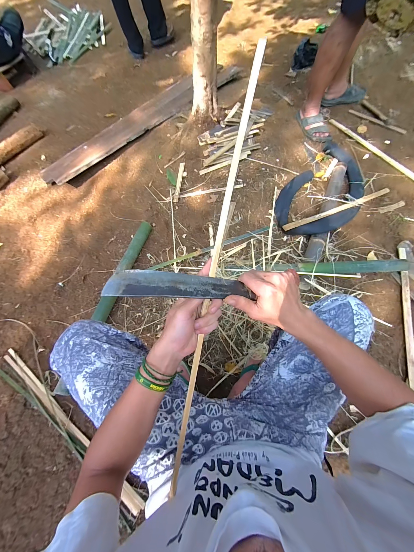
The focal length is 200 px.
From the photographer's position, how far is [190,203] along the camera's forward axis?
99.0cm

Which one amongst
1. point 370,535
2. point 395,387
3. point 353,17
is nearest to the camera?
point 370,535

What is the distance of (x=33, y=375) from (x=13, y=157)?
54.96 inches

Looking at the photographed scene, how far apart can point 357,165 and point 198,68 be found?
3.005 ft

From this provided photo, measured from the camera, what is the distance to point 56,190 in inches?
45.53

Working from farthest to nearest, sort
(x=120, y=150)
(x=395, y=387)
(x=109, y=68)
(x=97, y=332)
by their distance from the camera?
(x=109, y=68) → (x=120, y=150) → (x=97, y=332) → (x=395, y=387)

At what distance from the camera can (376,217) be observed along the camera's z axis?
94.8 cm

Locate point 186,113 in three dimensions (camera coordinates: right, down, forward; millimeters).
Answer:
(-131, -1020, 1238)

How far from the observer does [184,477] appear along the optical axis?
1.211 ft

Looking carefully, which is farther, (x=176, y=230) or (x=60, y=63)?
(x=60, y=63)

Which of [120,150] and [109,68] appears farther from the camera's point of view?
[109,68]

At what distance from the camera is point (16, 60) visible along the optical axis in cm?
167.2

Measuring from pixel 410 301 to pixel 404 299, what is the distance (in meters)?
0.019

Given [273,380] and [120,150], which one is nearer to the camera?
[273,380]

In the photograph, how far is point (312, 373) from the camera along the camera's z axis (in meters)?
0.430

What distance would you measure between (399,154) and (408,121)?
301 mm

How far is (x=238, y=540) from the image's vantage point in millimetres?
194

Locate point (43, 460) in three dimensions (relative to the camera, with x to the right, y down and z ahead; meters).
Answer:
(-0.559, 0.630, 0.674)

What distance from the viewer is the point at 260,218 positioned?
95.7 cm

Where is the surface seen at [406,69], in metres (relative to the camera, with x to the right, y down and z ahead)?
(1.496, -1.555, 1.483)

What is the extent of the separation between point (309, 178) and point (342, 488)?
45.46 inches

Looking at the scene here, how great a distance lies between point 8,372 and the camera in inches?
29.98

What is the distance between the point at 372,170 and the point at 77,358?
5.113ft
